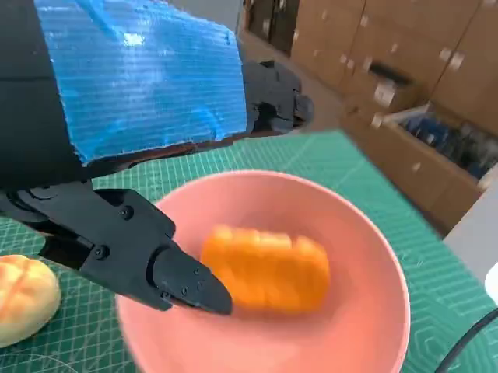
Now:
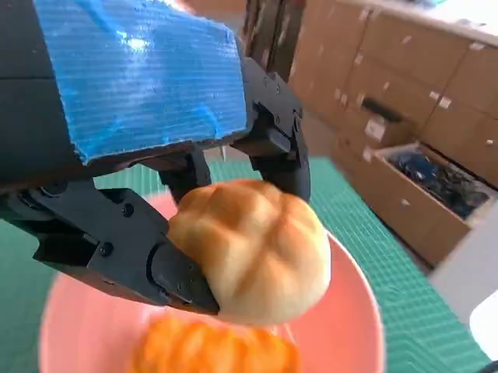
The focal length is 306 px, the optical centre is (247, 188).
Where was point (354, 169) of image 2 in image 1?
[364, 136]
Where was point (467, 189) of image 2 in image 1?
[479, 150]
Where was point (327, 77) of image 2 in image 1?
[332, 43]
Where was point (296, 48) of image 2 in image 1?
[297, 14]
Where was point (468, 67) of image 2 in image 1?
[481, 21]
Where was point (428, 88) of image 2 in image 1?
[438, 48]
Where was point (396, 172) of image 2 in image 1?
[406, 137]
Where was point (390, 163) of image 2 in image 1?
[400, 128]
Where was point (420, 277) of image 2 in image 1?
[437, 241]
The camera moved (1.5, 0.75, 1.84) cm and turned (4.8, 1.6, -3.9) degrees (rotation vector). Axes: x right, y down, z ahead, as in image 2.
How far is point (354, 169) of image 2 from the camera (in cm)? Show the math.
Same point in image 1: (364, 136)
Lens distortion: small
Without the rotation = (364, 136) rotated by (-4.8, -1.6, 3.9) degrees = (356, 170)
Parallax in x = 356 - 354 = 2 px, too small to triangulate
Depth by eye ≈ 165.6 cm
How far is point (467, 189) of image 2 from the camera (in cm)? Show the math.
Same point in image 1: (479, 150)
Lens distortion: small
Without the rotation = (479, 150) rotated by (-4.8, -1.6, 3.9) degrees = (466, 191)
Parallax in y = 191 - 189 = 2 px, too small to triangulate
Depth by eye ≈ 135.7 cm
